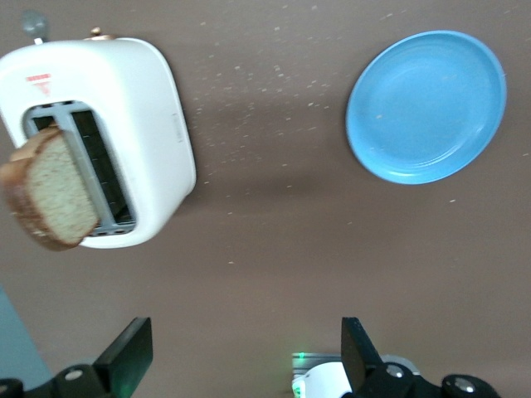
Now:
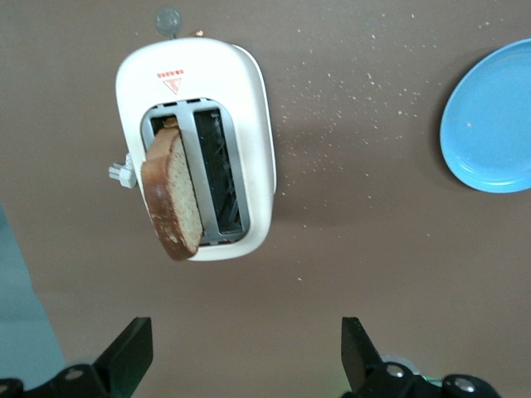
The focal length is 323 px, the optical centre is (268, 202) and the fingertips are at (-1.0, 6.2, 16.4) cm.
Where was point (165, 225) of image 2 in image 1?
[28, 222]
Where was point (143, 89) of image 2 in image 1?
[15, 92]
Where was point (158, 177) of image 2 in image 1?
[14, 178]
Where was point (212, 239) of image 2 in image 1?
[107, 229]
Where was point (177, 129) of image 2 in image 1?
[55, 129]
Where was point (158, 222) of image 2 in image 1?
[20, 219]
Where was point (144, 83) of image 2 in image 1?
[15, 86]
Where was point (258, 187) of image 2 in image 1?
[140, 183]
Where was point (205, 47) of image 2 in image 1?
[71, 51]
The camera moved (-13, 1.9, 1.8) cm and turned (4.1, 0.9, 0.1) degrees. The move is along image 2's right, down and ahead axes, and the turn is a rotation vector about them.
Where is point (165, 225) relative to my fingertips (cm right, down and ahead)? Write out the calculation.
Match in image 1: (28, 222)
Lens distortion: small
Corrected for the turn = (28, 222) rotated by (-4.1, -0.9, -0.1) degrees = (18, 246)
Disparity in x = 18 − 165 = -147 px
Pixels from centre = 18 − 268 = -250 px
Depth = (focal length × move right − pixels from centre × move ahead) / disparity = (323 × (-13) − (-250) × 1.8) / (-147) = (-4199 − (-450)) / (-147) = -3749 / (-147) = 25.5 cm
Right of the camera = (x − centre x) × depth / focal length = (165 − 268) × 25.5 / 323 = -8.1 cm
Down from the camera = (y − centre y) × depth / focal length = (225 − 202) × 25.5 / 323 = 1.8 cm
Offset = (right, down, depth) − fingertips = (-8.1, 1.8, 25.5) − (-1.0, 6.2, 16.4) = (-7.1, -4.4, 9.1) cm
Between the fingers? no
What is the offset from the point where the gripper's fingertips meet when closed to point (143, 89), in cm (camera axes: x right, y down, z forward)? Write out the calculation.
Match in image 1: (15, 92)
Lens distortion: small
Corrected for the turn = (15, 92) rotated by (-4.1, -0.9, -0.1) degrees = (12, 116)
Disparity in x = 12 − 143 = -131 px
Pixels from centre = 12 − 268 = -256 px
Depth = (focal length × move right − pixels from centre × move ahead) / disparity = (323 × (-13) − (-256) × 1.8) / (-131) = (-4199 − (-460.8)) / (-131) = -3738.2 / (-131) = 28.5 cm
Right of the camera = (x − centre x) × depth / focal length = (143 − 268) × 28.5 / 323 = -11.0 cm
Down from the camera = (y − centre y) × depth / focal length = (89 − 202) × 28.5 / 323 = -10.0 cm
Offset = (right, down, depth) − fingertips = (-11.0, -10.0, 28.5) − (-1.0, 6.2, 16.4) = (-10.0, -16.2, 12.1) cm
Between the fingers? no
